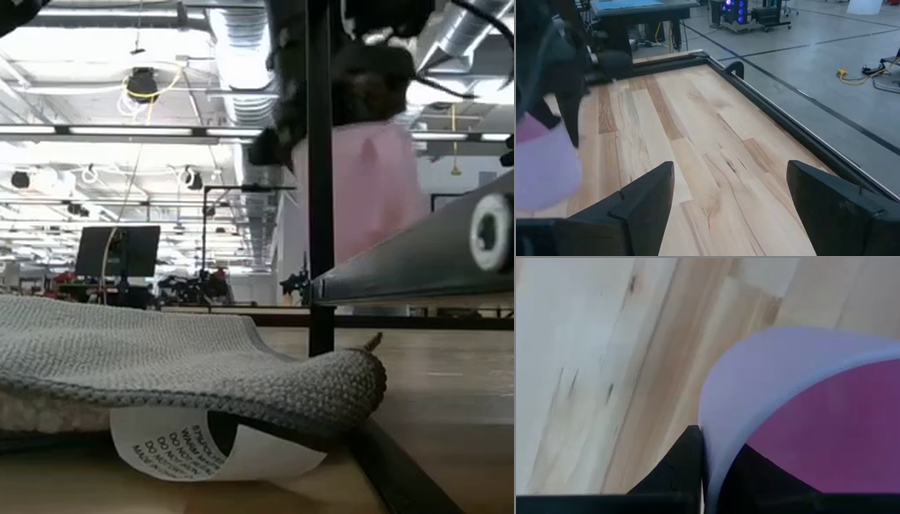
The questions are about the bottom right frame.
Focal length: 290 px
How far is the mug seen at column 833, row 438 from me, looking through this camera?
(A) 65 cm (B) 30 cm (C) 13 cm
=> (C) 13 cm
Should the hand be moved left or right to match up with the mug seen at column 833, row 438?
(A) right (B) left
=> (A) right
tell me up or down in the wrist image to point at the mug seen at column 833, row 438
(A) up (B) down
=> (B) down
